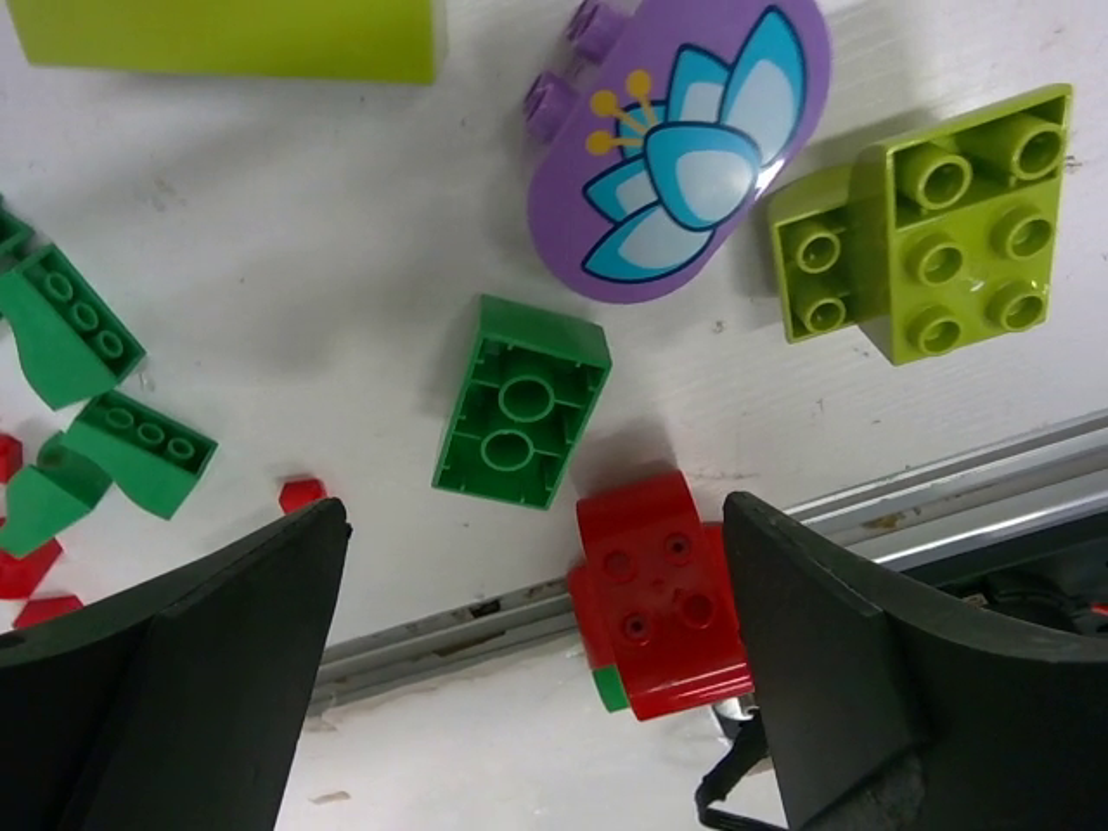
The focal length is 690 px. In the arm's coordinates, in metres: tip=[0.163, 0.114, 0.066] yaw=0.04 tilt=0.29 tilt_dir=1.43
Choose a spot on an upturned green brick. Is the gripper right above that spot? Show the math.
Upturned green brick: pixel (521, 404)
Where the gripper would land: (531, 442)
Offset right in the picture ~ -0.002 m
Offset up in the picture ~ 0.010 m
Picture right, in the arm's axes = (cos(yaw), sin(yaw)) = (cos(0.04), sin(0.04)) = (0.999, 0.040)
Picture up, in the arm's axes = (-sin(yaw), cos(yaw)) = (-0.040, 0.999)
Move = offset right * picture right + offset up * picture up = -0.002 * (0.999, 0.040) + 0.010 * (-0.040, 0.999) = (-0.002, 0.010) m
Goal = tip + move = (0.163, 0.114) + (-0.002, 0.010) = (0.161, 0.124) m
Distance to move = sqrt((-0.002)**2 + 0.010**2) = 0.010 m
Lined up (within 0.02 m)? 0.010 < 0.02, so yes
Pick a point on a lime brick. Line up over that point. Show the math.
Lime brick: pixel (927, 227)
Where the gripper would land: (531, 442)
Offset right in the picture ~ 0.075 m
Offset up in the picture ~ 0.057 m
Picture right, in the arm's axes = (cos(yaw), sin(yaw)) = (cos(0.04), sin(0.04)) = (0.999, 0.040)
Picture up, in the arm's axes = (-sin(yaw), cos(yaw)) = (-0.040, 0.999)
Move = offset right * picture right + offset up * picture up = 0.075 * (0.999, 0.040) + 0.057 * (-0.040, 0.999) = (0.073, 0.060) m
Goal = tip + move = (0.163, 0.114) + (0.073, 0.060) = (0.236, 0.174) m
Distance to move = sqrt(0.073**2 + 0.060**2) = 0.094 m
Lined up already (within 0.02 m)? 0.094 >= 0.02, so no
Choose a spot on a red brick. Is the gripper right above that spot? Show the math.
Red brick: pixel (658, 598)
Where the gripper would land: (531, 442)
Offset right in the picture ~ 0.031 m
Offset up in the picture ~ -0.037 m
Picture right, in the arm's axes = (cos(yaw), sin(yaw)) = (cos(0.04), sin(0.04)) = (0.999, 0.040)
Picture up, in the arm's axes = (-sin(yaw), cos(yaw)) = (-0.040, 0.999)
Move = offset right * picture right + offset up * picture up = 0.031 * (0.999, 0.040) + (-0.037) * (-0.040, 0.999) = (0.032, -0.036) m
Goal = tip + move = (0.163, 0.114) + (0.032, -0.036) = (0.195, 0.078) m
Distance to move = sqrt(0.032**2 + (-0.036)**2) = 0.048 m
Lined up (within 0.02 m)? 0.048 >= 0.02, so no
